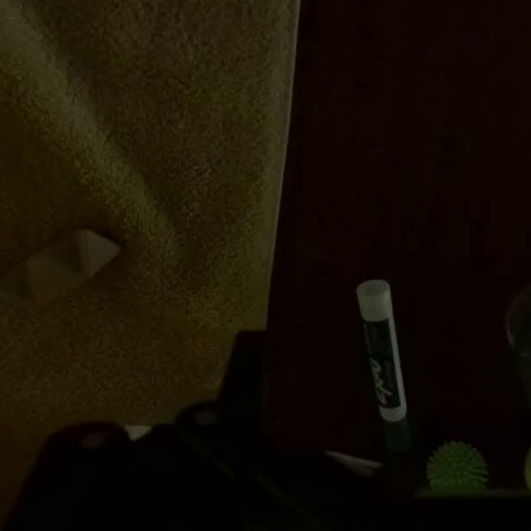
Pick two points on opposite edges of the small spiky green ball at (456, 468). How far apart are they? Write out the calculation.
Real size ≈ 4.1 cm
Edge pixels: (425, 468), (488, 468)
Size in pixels = 488 − 425 = 63 px
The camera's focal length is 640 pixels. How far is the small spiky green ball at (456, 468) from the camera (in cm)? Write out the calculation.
Depth = focal length × real size / size in pixels = 640 × 4.1 / 63 = 41.7 cm
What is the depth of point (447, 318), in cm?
37.3
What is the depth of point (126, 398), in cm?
37.1
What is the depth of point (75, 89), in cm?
28.4
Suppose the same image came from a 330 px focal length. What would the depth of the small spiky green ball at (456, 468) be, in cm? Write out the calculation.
Depth = focal length × real size / size in pixels = 330 × 4.1 / 63 = 21.5 cm
